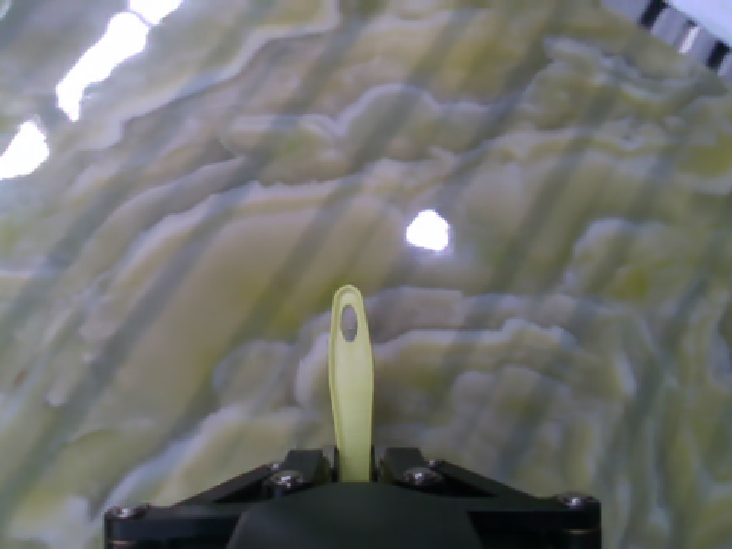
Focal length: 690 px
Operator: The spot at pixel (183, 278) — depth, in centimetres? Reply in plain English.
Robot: From where the picture was taken, the spot at pixel (183, 278) is about 28.5 centimetres away.
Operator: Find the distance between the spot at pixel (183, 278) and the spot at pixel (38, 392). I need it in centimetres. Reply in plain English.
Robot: The direct distance between the spot at pixel (183, 278) and the spot at pixel (38, 392) works out to 6.9 centimetres.
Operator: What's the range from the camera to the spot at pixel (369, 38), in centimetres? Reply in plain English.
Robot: The range from the camera to the spot at pixel (369, 38) is 32.1 centimetres.
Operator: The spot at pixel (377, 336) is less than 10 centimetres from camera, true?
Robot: No.
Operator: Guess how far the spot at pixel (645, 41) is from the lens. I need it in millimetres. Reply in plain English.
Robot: From where the picture was taken, the spot at pixel (645, 41) is about 343 millimetres away.
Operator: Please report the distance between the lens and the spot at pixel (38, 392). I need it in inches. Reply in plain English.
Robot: From where the picture was taken, the spot at pixel (38, 392) is about 10.5 inches away.
